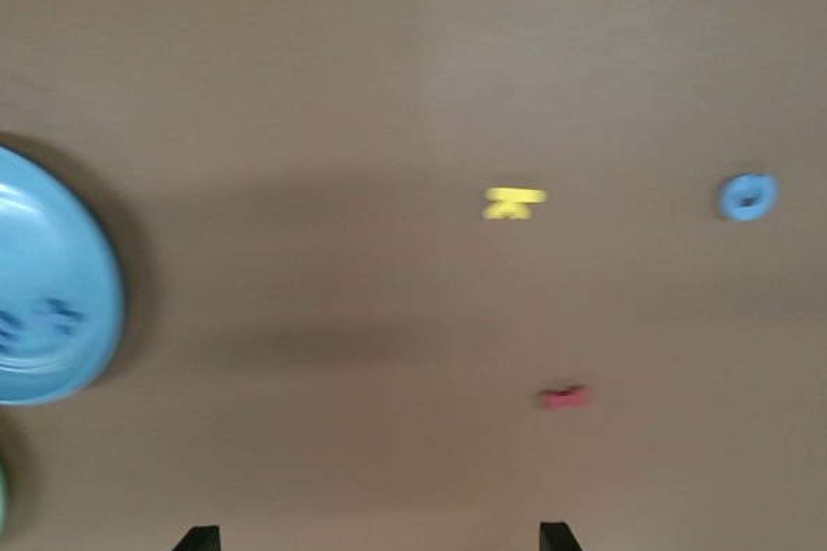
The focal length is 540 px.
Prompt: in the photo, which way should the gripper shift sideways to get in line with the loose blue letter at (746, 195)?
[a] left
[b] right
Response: b

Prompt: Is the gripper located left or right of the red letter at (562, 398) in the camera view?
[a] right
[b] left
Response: b

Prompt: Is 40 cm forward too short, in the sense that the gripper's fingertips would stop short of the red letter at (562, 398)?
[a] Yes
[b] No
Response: b

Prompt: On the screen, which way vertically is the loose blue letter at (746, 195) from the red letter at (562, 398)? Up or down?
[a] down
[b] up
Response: b

